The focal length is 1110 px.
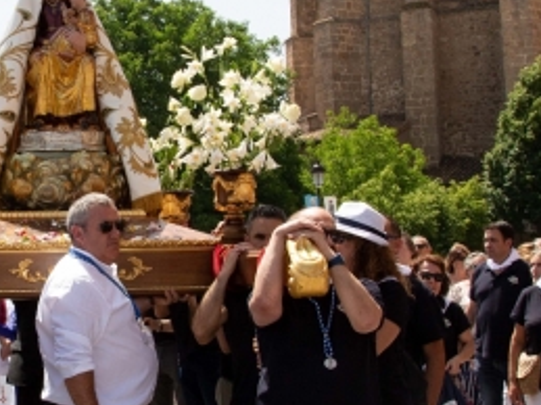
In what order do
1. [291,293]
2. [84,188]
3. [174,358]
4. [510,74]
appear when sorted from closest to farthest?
[291,293]
[84,188]
[174,358]
[510,74]

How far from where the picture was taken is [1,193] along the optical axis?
23.9ft

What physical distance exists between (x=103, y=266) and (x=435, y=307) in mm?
1726

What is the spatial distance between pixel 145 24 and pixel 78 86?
36.1 m

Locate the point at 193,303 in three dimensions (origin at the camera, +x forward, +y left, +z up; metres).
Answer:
(6.60, 0.46, -0.60)

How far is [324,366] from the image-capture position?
4.66 metres

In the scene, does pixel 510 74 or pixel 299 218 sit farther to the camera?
pixel 510 74

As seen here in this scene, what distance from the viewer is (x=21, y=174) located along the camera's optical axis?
286 inches

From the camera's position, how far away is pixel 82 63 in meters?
7.52

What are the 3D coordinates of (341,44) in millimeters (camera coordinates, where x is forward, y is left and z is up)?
(53104, -3281, 7344)

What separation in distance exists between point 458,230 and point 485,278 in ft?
112

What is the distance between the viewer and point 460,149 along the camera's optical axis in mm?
53117

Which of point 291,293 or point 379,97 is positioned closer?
point 291,293

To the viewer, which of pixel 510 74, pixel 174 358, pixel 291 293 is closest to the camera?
pixel 291 293

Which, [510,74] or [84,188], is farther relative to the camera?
[510,74]

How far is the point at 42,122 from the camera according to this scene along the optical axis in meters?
7.51

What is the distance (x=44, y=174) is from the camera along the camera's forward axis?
7.27m

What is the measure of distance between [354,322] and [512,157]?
4210 centimetres

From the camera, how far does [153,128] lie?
41.0 meters

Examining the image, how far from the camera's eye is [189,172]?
8054 mm

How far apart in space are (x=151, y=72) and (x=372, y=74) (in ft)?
49.7

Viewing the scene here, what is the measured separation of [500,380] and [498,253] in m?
1.19

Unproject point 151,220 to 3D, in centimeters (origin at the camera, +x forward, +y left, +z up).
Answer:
(698, 75, -11)
